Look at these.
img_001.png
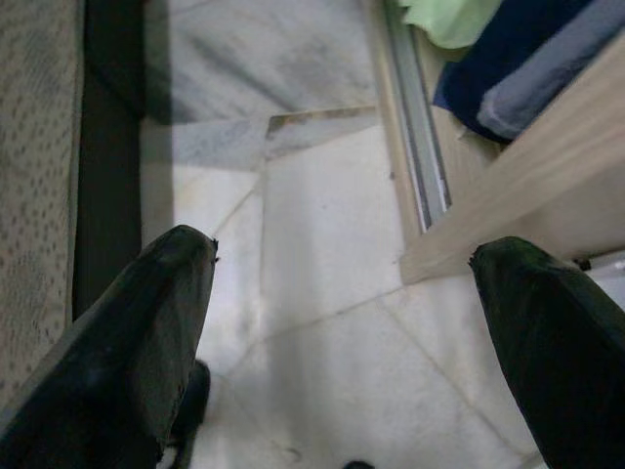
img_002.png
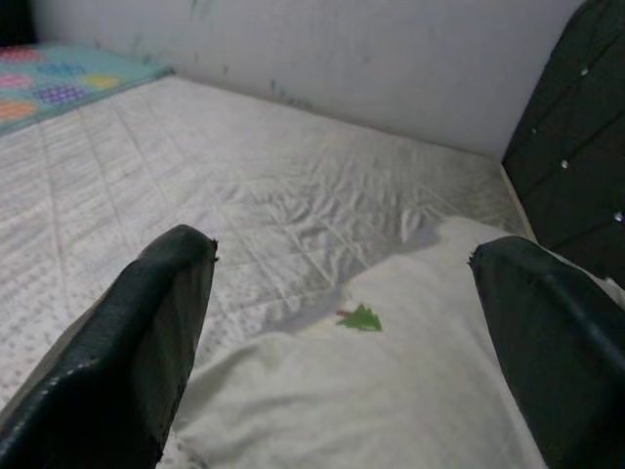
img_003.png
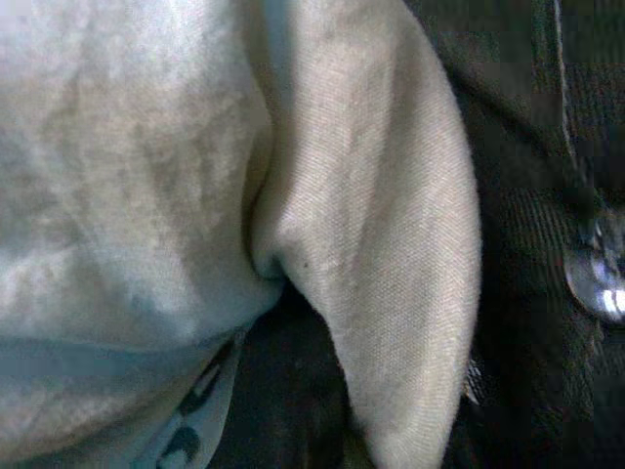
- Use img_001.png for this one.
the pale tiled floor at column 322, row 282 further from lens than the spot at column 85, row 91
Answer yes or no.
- yes
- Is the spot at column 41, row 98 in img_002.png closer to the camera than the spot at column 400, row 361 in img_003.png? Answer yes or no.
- no
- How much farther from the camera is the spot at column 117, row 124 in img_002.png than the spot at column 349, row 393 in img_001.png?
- 38.8 cm
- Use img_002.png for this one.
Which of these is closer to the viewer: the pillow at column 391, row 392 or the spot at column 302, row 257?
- the pillow at column 391, row 392
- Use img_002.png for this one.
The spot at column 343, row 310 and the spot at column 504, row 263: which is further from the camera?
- the spot at column 343, row 310
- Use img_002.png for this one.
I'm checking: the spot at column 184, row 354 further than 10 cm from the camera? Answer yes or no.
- no
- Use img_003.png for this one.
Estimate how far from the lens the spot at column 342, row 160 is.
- roughly 5.7 cm
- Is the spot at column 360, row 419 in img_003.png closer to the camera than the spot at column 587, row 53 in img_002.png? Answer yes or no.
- yes
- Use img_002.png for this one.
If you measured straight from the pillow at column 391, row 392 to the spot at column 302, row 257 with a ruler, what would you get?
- roughly 39.6 cm
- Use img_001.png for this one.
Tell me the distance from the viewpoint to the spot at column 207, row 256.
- roughly 9.4 cm
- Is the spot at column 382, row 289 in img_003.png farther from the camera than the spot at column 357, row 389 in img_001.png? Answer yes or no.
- no
